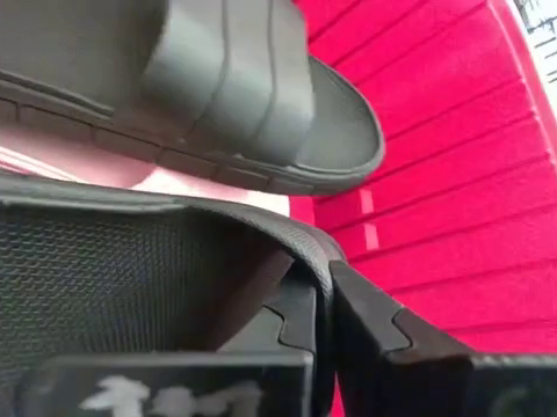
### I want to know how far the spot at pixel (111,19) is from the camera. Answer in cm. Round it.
Close to 16 cm.

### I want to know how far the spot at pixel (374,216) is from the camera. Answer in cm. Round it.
Close to 30 cm.

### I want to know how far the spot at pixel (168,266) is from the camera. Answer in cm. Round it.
Close to 11 cm.

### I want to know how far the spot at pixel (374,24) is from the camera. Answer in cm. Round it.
Close to 25 cm.

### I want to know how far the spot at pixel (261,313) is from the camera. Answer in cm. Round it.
Close to 7 cm.

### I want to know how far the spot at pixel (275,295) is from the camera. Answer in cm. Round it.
Close to 8 cm.

